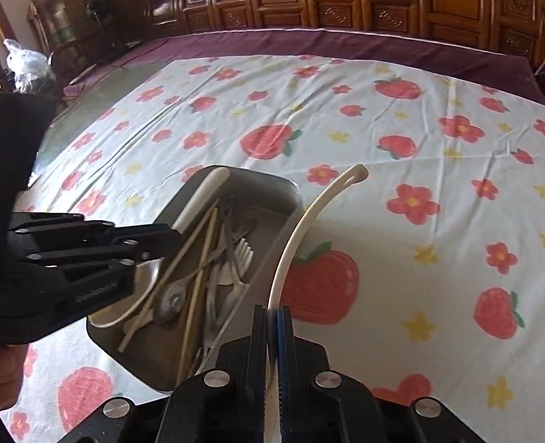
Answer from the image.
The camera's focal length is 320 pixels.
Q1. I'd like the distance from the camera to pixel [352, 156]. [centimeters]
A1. Looks like 38.0 cm.

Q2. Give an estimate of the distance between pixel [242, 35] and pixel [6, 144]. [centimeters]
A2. They're about 131.8 cm apart.

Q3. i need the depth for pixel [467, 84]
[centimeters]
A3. It's 46.9 cm away.

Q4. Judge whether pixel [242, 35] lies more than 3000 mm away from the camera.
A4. no

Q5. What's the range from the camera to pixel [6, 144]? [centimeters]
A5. 8.8 cm or so.

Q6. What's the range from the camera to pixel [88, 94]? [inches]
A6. The camera is 31.4 in from pixel [88, 94].

